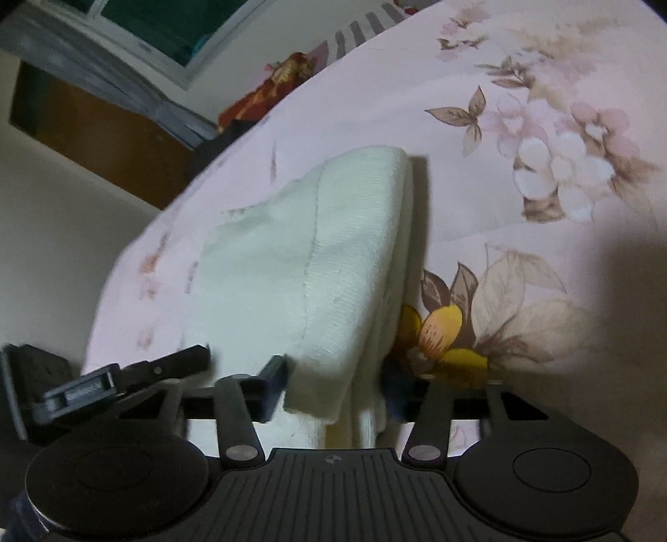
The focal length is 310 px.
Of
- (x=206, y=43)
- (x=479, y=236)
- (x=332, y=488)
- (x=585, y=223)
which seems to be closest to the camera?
(x=332, y=488)

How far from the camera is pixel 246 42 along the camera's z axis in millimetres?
1275

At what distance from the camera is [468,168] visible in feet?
0.542

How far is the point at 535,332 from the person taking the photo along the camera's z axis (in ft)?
0.379

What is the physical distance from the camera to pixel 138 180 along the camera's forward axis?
6.615 ft

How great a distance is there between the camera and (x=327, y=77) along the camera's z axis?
1.081 ft

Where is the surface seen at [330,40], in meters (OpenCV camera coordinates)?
(-0.019, -1.270, 1.208)

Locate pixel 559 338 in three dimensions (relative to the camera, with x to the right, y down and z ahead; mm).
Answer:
(97, 21, 107)

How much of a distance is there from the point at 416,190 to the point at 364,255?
0.226 ft

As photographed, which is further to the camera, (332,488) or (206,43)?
(206,43)

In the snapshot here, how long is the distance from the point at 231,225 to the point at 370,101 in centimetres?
17.0

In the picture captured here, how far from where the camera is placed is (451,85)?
0.637ft

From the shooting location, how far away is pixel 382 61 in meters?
0.264

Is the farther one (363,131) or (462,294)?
(363,131)

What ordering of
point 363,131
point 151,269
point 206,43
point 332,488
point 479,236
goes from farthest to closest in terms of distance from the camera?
point 206,43 > point 151,269 > point 363,131 > point 479,236 > point 332,488

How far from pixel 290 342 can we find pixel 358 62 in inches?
13.04

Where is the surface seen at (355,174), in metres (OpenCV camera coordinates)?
(0.013, -0.070, 0.179)

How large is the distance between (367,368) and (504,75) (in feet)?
0.733

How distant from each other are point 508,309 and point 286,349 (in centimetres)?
10.7

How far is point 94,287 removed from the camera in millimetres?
1868

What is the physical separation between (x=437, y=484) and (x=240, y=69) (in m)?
1.987

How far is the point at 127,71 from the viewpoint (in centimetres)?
120.5

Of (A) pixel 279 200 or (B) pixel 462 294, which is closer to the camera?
(B) pixel 462 294
